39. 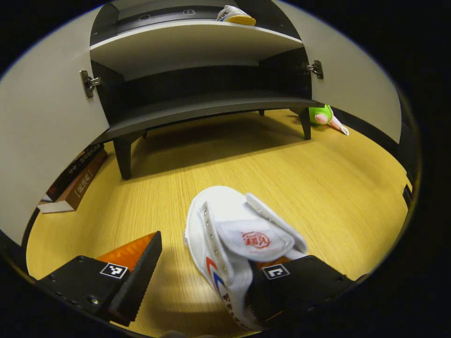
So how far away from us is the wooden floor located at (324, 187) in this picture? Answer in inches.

8.5 in.

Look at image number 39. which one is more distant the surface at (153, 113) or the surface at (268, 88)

The surface at (268, 88).

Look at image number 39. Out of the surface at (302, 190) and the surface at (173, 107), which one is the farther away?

The surface at (173, 107).

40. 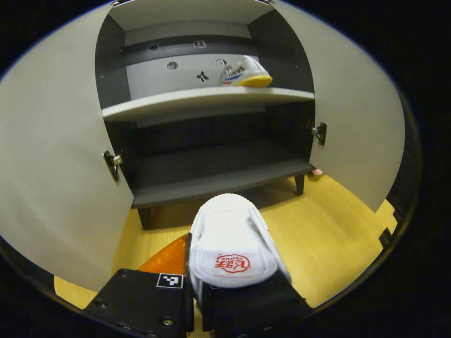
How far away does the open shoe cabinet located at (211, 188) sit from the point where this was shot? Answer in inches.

11.9 in.

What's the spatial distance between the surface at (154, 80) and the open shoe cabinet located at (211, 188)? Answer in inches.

17.5 in.

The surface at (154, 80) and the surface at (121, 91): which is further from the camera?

The surface at (154, 80).

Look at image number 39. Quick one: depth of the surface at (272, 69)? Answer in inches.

14.7 in.

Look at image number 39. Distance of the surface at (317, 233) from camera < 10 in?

Yes.

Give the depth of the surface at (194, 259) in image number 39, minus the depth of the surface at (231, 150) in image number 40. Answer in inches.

-13.6 in.

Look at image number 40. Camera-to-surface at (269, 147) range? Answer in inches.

19.0 in.

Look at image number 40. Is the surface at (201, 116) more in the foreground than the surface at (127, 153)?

No.

